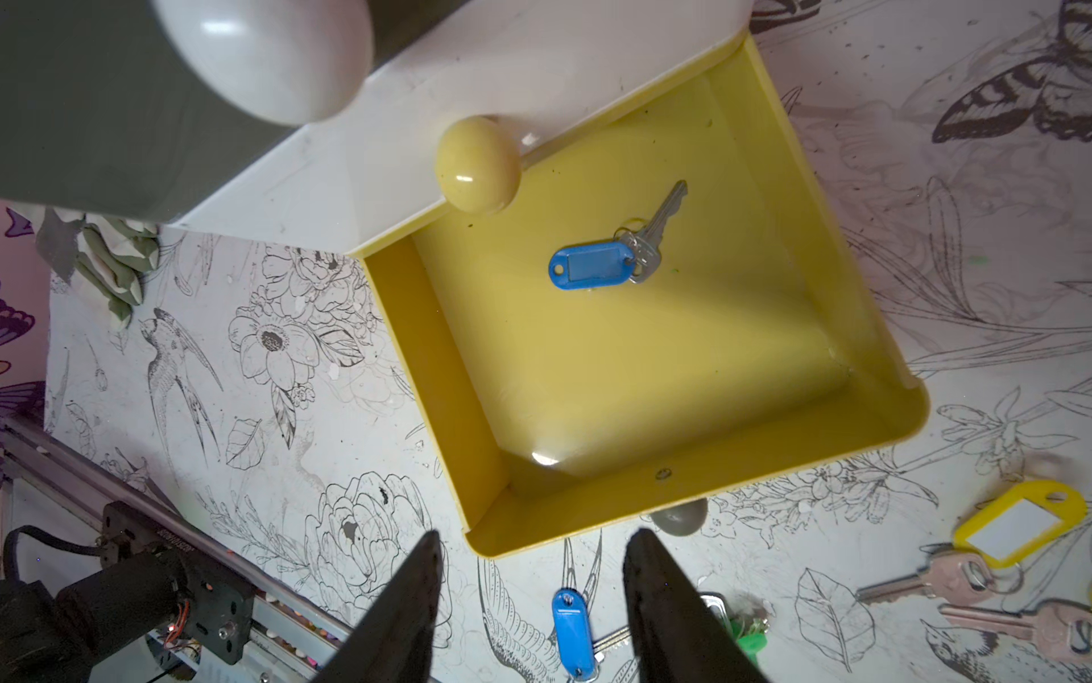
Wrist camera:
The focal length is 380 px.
| approx. length of the blue-tagged key at (600,264) | 1.9 inches. |
| Euclidean the blue-tagged key at (600,264)–the yellow plastic drawer at (604,404) | 3.0 inches. |
